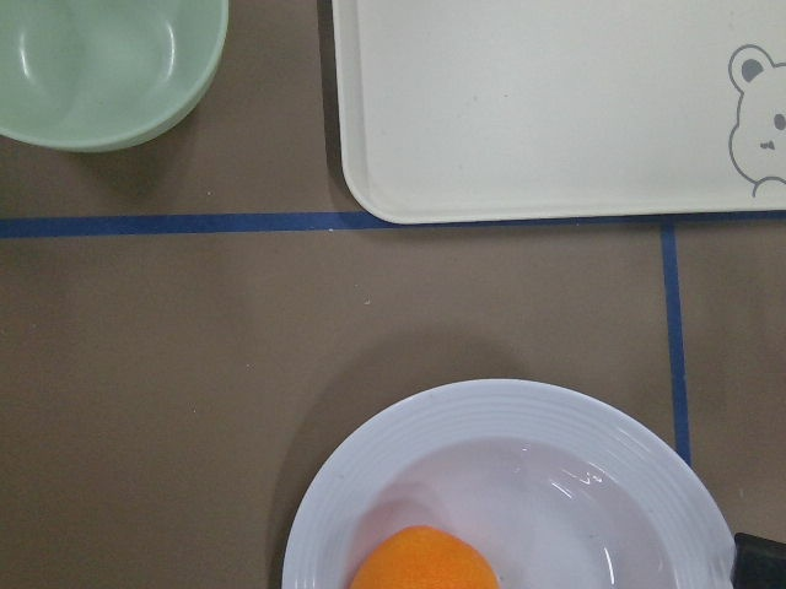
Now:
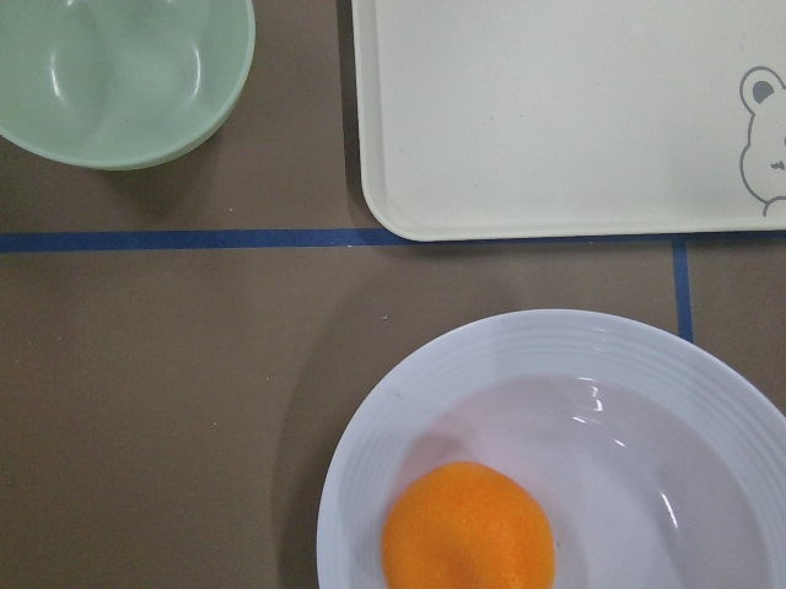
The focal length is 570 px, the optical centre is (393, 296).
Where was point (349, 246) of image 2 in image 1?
[331, 229]
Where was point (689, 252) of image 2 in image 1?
[678, 232]
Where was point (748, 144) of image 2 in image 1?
[737, 123]
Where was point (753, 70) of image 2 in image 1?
[742, 48]
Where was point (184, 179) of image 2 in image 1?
[161, 162]
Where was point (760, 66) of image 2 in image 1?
[750, 45]
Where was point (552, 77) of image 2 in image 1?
[537, 56]
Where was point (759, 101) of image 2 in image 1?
[749, 80]
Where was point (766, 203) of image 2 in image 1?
[756, 183]
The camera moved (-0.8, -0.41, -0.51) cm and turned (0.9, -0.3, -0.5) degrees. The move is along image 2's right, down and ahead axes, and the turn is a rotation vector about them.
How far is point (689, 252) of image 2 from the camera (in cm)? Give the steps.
Match in image 1: (678, 232)
Lens distortion: small
Without the rotation = (678, 232) rotated by (-0.9, 0.3, 0.5) degrees = (682, 243)
Parallax in y = 243 - 252 = -9 px, too small to triangulate
Depth by eye ≈ 36.3 cm
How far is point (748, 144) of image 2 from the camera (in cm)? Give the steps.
Match in image 1: (737, 123)
Lens distortion: small
Without the rotation = (737, 123) rotated by (-0.9, 0.3, 0.5) degrees = (741, 135)
Parallax in y = 135 - 144 = -9 px, too small to triangulate
Depth by eye ≈ 37.2 cm
